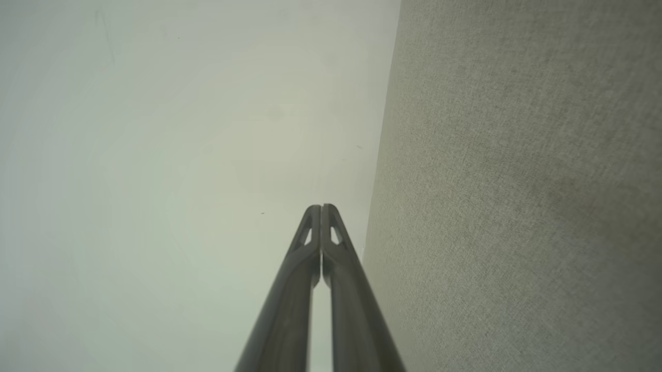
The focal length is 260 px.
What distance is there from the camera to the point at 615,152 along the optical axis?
103mm
